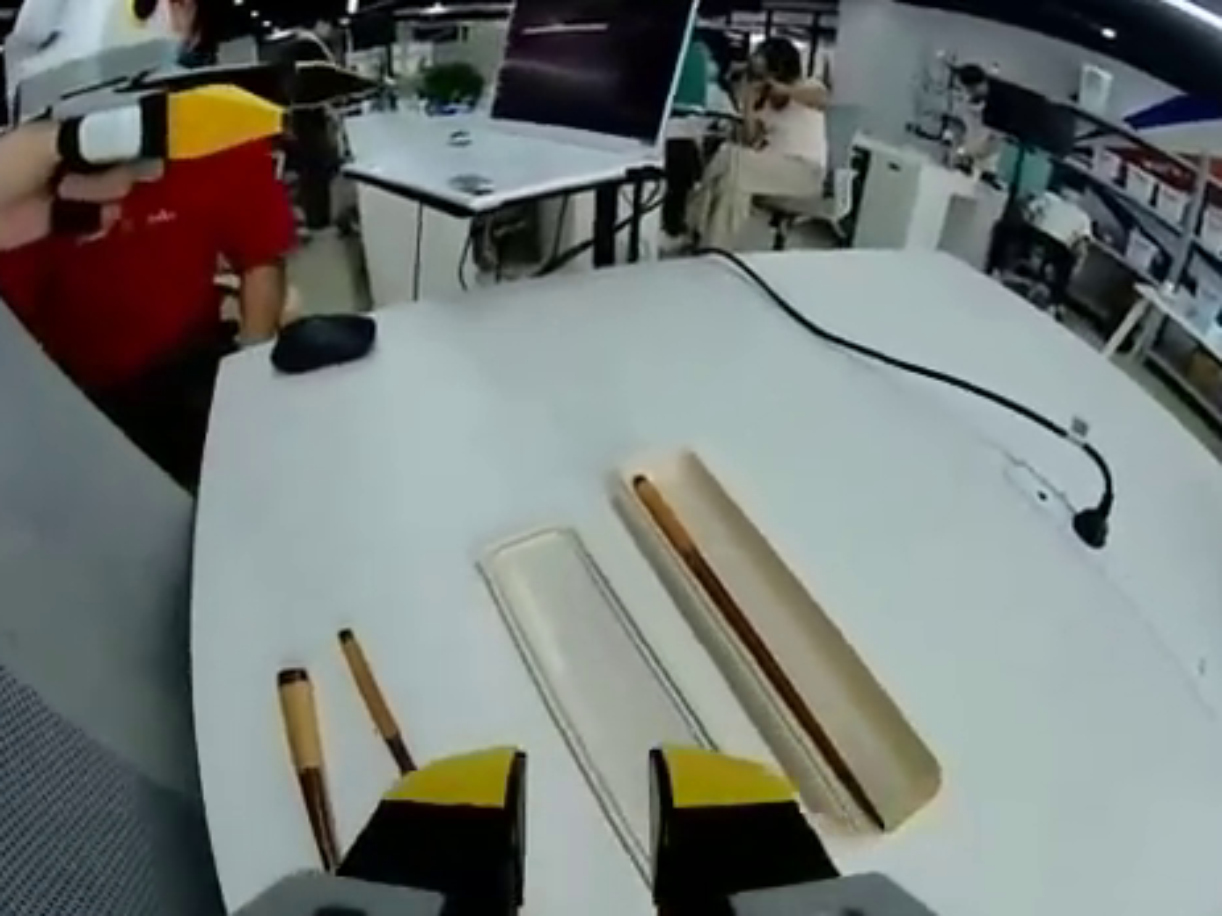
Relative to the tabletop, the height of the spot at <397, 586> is 0cm.
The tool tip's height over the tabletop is 10cm.
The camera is 23cm above the tabletop.
